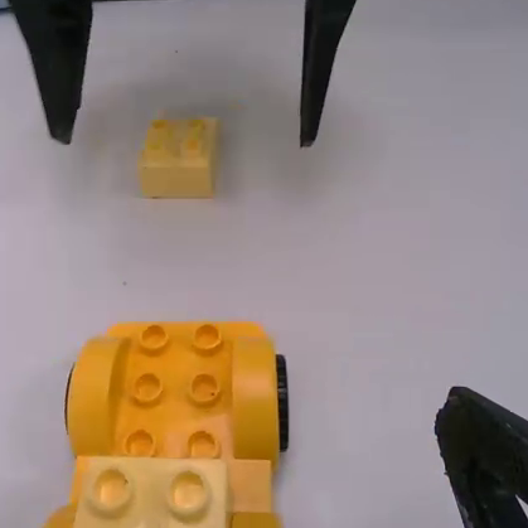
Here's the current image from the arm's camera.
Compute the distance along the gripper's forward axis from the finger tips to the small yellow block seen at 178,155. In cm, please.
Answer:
13.5 centimetres.
